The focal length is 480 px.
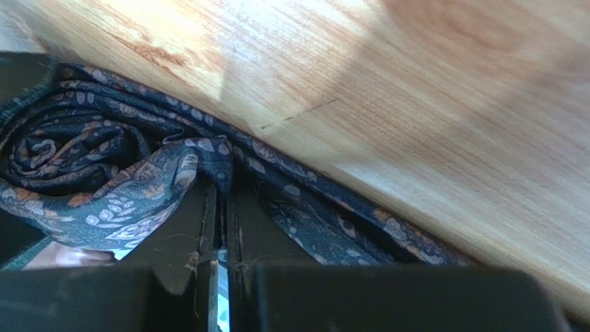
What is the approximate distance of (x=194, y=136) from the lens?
0.423ft

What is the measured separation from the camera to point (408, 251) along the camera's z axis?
0.119m

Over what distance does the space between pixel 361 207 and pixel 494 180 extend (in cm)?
3.7

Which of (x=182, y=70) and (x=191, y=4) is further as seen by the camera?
(x=182, y=70)

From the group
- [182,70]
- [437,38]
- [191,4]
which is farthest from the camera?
[182,70]

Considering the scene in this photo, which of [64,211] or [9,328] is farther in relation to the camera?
[64,211]

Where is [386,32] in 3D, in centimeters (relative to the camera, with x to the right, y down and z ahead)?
(1.3, -1.9, 7.0)

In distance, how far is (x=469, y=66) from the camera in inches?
2.68

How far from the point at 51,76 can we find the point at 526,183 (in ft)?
0.399

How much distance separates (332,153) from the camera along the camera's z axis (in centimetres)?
10.9

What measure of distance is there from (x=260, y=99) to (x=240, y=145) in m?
0.023

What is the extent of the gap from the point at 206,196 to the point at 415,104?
58 millimetres

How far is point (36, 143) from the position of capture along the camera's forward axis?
13.3cm

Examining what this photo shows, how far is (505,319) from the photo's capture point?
35mm

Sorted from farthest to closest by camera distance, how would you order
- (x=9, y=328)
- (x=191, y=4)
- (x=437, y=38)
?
1. (x=191, y=4)
2. (x=437, y=38)
3. (x=9, y=328)

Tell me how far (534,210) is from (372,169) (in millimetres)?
31

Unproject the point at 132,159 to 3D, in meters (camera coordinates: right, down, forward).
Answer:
(-0.048, -0.002, 0.136)

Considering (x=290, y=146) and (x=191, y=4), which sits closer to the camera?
(x=191, y=4)

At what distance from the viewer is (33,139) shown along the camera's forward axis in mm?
133

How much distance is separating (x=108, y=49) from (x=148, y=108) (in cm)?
2.0

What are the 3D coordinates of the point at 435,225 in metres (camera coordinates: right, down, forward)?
(0.031, 0.013, 0.114)

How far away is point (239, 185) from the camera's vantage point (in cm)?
12.8

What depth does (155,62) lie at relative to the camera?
0.116 metres
